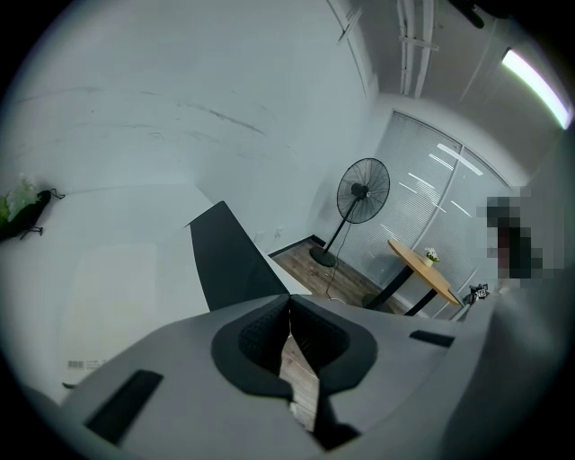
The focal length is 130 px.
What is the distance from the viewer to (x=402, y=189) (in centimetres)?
148.9

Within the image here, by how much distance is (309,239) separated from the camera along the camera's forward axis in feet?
7.47

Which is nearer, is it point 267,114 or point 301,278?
point 267,114

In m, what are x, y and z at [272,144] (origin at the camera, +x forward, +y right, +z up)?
(0.681, -0.088, 0.486)

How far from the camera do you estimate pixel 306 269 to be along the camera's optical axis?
5.192 ft

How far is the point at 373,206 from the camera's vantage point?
1492 mm

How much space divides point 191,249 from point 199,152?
43.4 cm

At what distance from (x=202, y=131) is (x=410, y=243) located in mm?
2433

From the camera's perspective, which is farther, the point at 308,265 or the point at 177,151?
the point at 308,265

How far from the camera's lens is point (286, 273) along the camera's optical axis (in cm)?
27.9

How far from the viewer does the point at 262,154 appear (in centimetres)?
67.9

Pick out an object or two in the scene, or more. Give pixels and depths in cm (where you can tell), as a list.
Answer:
- pale page [117,287]
- black cover [229,261]
- standing fan [362,191]: 146.9 cm

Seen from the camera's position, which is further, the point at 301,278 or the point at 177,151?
the point at 301,278

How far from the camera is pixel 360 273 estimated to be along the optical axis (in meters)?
1.98

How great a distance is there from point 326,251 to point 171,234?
188.5 centimetres

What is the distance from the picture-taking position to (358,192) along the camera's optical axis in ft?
4.88

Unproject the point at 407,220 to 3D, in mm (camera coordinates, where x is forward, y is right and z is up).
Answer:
(1527, 1651, 144)

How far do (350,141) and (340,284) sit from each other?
179.3 centimetres
